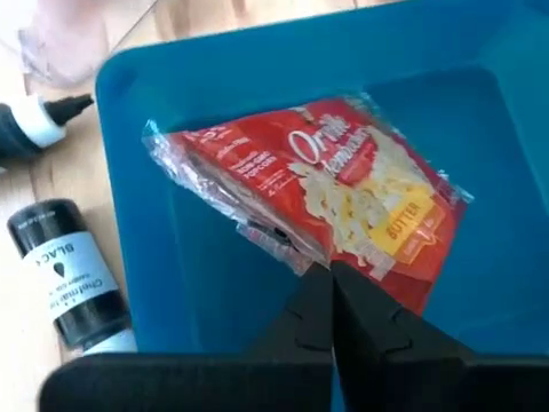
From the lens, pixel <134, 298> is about 0.161m away.
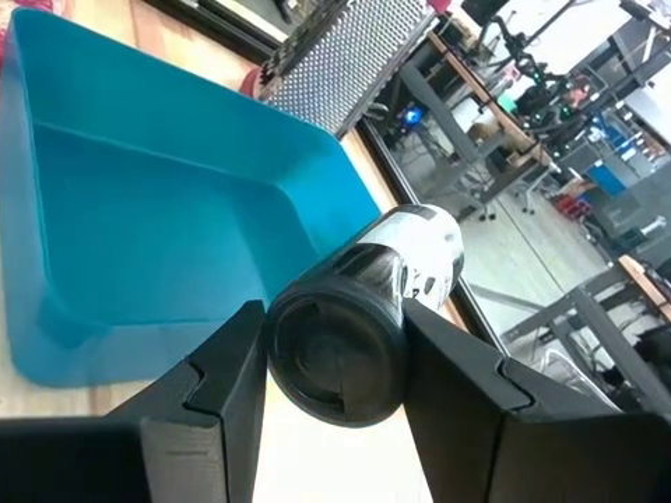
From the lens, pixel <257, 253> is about 0.334m away.
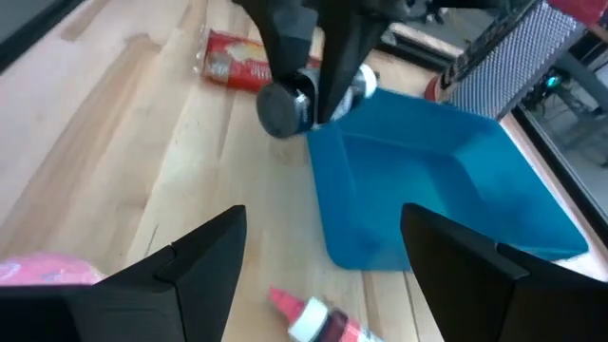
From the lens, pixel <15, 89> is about 0.245m away.
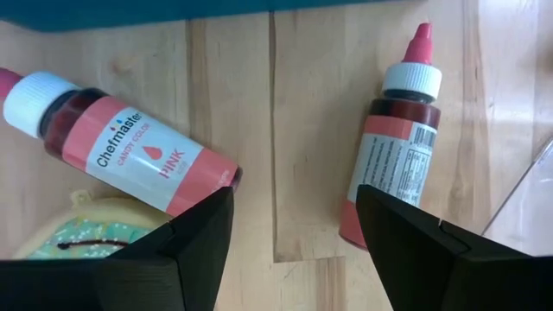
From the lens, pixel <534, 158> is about 0.185m away.
